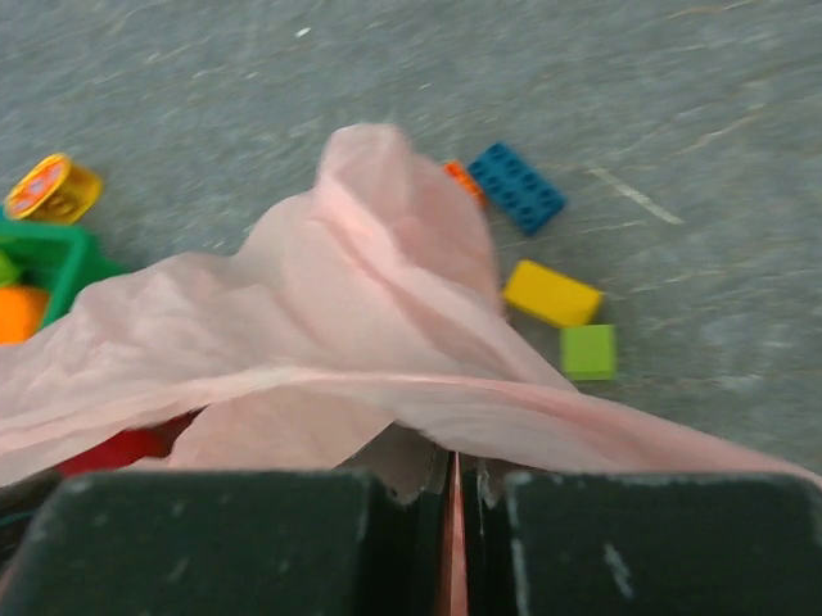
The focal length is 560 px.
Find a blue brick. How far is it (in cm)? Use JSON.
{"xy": [515, 186], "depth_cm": 34.3}
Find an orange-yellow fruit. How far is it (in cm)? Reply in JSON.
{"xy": [1, 317], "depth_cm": 36.7}
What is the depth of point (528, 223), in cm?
33.5
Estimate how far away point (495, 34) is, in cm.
39.8
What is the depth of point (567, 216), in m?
0.338
